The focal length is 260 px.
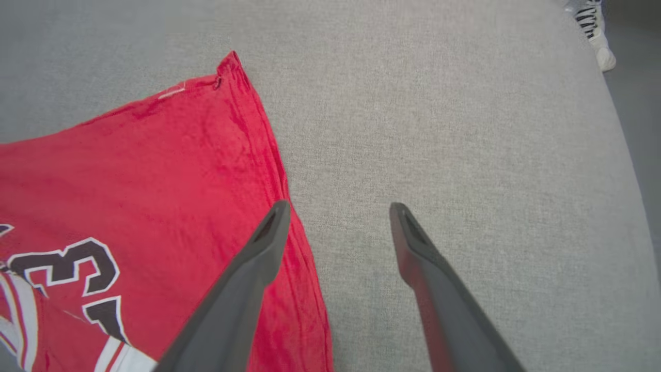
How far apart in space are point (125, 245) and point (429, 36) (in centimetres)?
35.3

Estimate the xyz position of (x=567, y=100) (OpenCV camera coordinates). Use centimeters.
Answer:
(24.5, -8.6, 24.9)

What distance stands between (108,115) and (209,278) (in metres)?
0.198

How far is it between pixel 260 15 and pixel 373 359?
0.363 m

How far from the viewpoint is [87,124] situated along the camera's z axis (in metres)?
0.244

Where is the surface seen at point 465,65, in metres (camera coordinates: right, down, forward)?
(0.141, -0.123, 0.259)

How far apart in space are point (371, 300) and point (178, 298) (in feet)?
0.470

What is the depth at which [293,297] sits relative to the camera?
0.187 metres

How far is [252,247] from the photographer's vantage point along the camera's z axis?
0.268 feet

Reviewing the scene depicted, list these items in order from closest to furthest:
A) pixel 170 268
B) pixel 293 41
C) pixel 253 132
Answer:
pixel 170 268 → pixel 253 132 → pixel 293 41

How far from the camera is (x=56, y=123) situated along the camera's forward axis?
249mm

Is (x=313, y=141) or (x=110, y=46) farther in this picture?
(x=110, y=46)

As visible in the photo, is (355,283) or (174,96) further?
(174,96)

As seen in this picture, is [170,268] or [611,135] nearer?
[170,268]

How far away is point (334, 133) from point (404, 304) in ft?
0.500

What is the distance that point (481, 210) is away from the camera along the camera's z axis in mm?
208

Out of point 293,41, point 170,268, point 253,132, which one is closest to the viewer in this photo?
point 170,268

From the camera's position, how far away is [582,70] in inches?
10.51

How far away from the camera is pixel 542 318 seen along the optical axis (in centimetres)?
18.0

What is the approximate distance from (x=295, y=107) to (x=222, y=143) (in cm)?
7.4

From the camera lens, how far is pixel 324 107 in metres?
0.241

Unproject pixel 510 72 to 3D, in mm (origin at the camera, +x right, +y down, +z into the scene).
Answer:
(190, -116, 257)

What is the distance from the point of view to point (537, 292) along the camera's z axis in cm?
18.6
